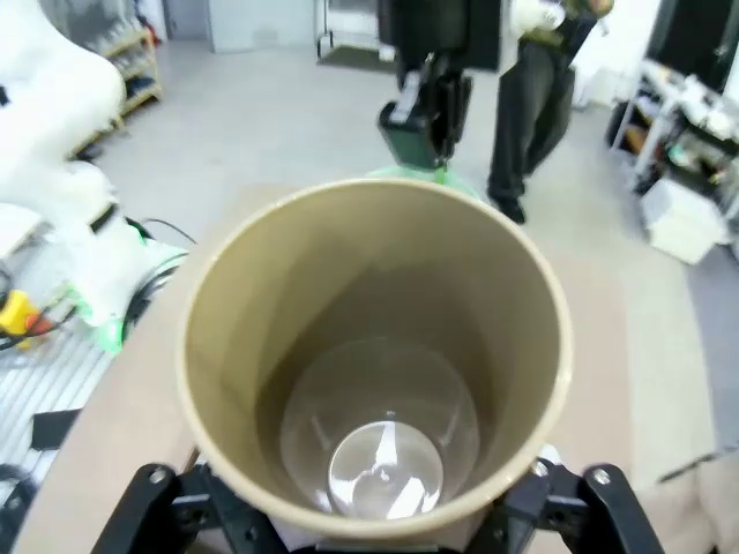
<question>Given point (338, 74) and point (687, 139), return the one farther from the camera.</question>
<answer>Point (338, 74) is the more distant one.</answer>
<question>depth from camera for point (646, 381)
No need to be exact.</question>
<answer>Roughly 1.4 m from the viewpoint.</answer>
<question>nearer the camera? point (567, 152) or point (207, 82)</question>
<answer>Pretty sure it's point (567, 152).</answer>
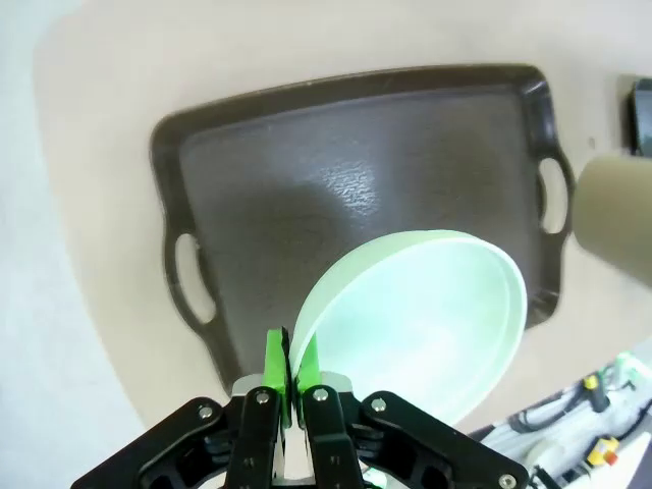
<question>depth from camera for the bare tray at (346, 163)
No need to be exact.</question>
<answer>Roughly 0.3 m from the viewpoint.</answer>
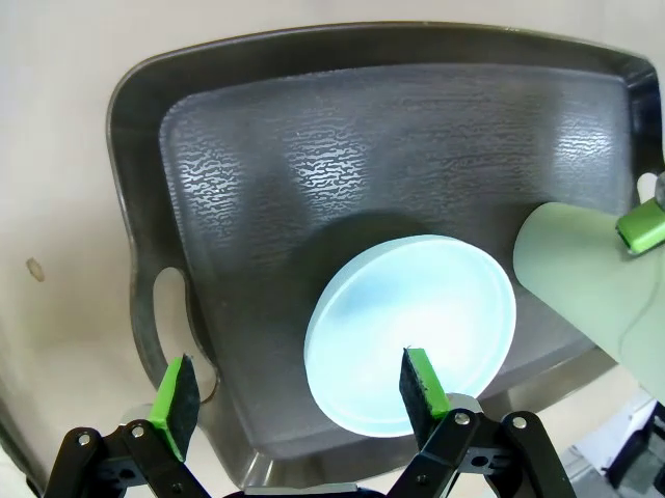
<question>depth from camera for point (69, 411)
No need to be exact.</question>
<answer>Roughly 0.2 m from the viewpoint.</answer>
